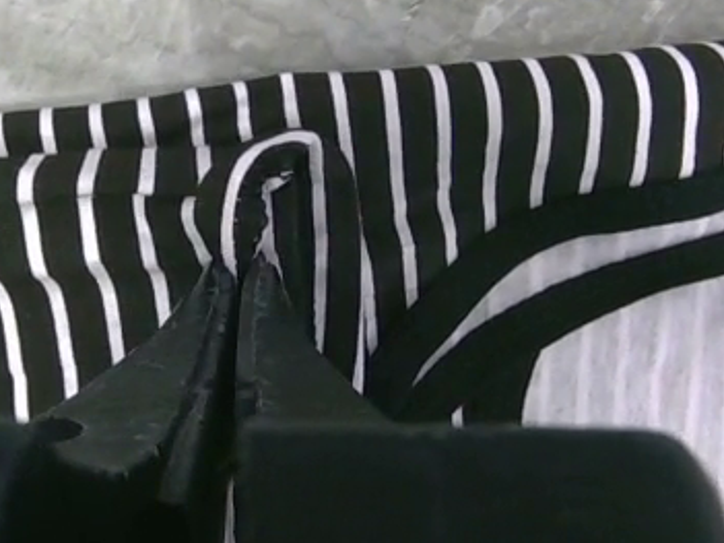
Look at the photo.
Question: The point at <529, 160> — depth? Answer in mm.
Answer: 173 mm

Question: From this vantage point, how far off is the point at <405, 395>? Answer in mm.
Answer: 183 mm

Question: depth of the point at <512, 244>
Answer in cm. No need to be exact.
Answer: 18 cm

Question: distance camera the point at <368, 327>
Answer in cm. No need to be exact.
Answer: 18 cm

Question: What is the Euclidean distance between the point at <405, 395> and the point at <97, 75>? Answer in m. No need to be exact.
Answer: 0.09 m

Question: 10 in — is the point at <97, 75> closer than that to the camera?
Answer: yes

